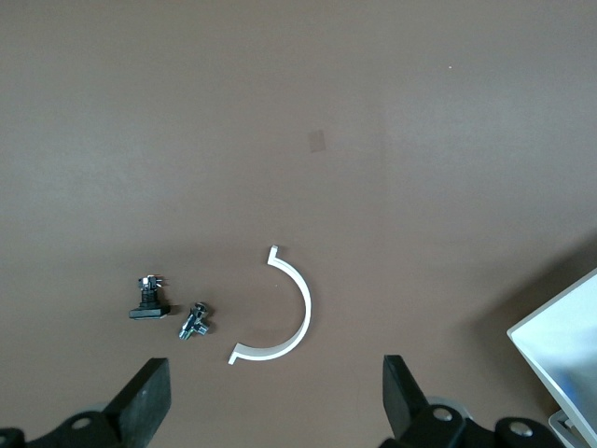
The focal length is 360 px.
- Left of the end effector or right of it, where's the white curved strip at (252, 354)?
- Left
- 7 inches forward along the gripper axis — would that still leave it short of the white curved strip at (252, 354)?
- Yes
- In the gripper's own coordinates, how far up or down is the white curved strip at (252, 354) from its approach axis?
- Down: 6.6 inches
